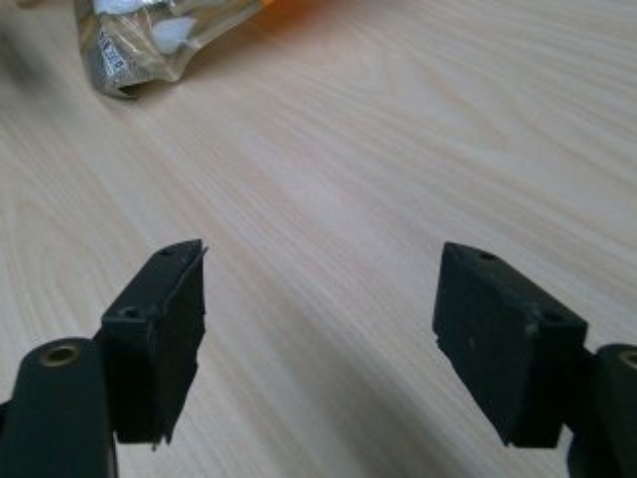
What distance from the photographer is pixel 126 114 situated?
0.734ft

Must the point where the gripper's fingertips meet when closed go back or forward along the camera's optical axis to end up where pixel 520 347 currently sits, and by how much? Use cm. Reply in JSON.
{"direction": "back", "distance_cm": 3.9}

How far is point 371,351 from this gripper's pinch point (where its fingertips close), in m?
0.046

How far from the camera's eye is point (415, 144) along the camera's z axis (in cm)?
18.4

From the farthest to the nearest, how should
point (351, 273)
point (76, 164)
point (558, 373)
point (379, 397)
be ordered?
point (76, 164), point (351, 273), point (379, 397), point (558, 373)

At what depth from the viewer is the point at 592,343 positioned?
0.135 metres

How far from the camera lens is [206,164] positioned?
0.643ft

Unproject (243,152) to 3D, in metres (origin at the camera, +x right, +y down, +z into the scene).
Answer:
(-0.034, -0.040, 0.196)

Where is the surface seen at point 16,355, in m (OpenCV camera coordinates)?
(-0.118, 0.046, 0.158)

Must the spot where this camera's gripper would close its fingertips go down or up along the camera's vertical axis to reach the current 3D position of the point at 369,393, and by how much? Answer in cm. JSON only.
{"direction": "down", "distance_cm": 4.1}

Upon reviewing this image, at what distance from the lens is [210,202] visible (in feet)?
0.603

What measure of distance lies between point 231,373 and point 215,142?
0.110 meters

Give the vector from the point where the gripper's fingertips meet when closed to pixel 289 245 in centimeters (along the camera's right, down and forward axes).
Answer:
(-1.0, -0.4, 5.4)

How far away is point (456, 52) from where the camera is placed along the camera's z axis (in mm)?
209

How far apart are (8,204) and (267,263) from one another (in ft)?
0.469

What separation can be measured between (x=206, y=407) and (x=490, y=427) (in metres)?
0.086

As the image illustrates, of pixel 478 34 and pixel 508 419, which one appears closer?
pixel 508 419

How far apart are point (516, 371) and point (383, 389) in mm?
67

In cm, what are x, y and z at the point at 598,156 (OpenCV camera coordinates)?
(10.2, -3.0, 16.8)

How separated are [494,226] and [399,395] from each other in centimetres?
6.9

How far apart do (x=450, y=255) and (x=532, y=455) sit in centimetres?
6.3

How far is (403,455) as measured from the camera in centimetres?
12.6

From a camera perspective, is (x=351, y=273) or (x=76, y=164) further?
(x=76, y=164)

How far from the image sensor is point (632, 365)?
0.066 metres

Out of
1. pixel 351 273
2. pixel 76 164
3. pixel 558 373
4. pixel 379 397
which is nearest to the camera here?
pixel 558 373

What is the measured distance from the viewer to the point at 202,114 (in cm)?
21.4
